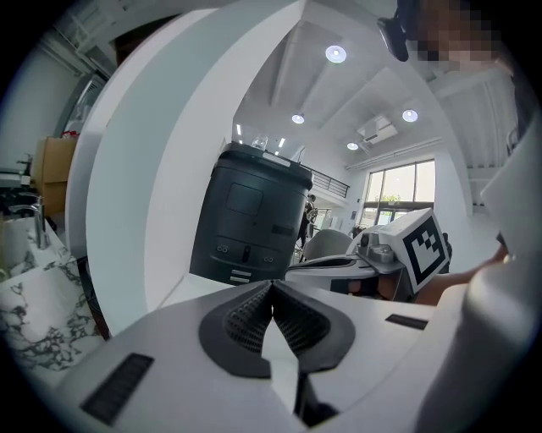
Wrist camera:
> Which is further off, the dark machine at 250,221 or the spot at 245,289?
the dark machine at 250,221
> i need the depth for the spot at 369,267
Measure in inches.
4.3 inches
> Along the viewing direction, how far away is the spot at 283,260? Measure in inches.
25.8 inches
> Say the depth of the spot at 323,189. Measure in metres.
5.976 metres
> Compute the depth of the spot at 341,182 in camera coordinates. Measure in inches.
234.8 inches
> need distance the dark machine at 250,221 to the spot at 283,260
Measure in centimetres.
27.4 centimetres
